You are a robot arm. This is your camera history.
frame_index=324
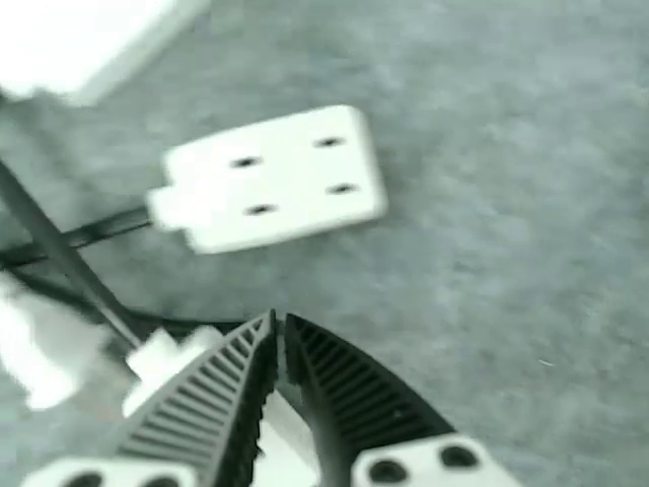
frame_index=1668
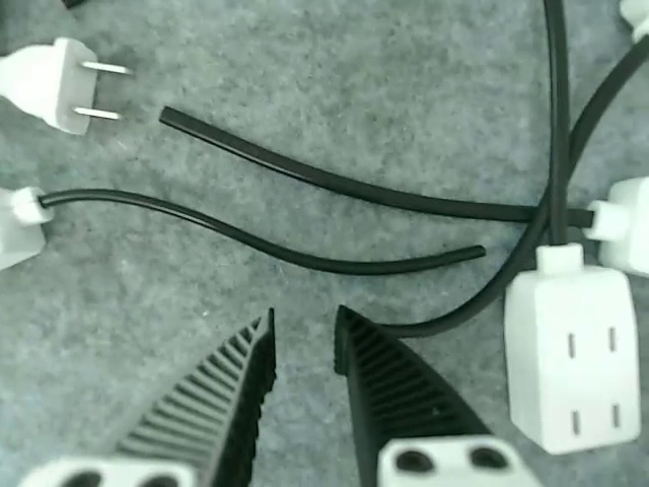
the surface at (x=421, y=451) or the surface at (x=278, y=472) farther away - The surface at (x=278, y=472).
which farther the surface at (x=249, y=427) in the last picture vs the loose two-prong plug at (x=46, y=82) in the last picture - The loose two-prong plug at (x=46, y=82) in the last picture.
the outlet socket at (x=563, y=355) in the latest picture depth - 12.5 centimeters.
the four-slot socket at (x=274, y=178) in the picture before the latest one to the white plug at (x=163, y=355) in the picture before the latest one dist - 5.7 centimeters.
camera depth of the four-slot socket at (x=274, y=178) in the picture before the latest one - 11.5 centimeters.
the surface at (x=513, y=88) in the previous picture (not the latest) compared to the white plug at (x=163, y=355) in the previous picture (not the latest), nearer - The white plug at (x=163, y=355) in the previous picture (not the latest).
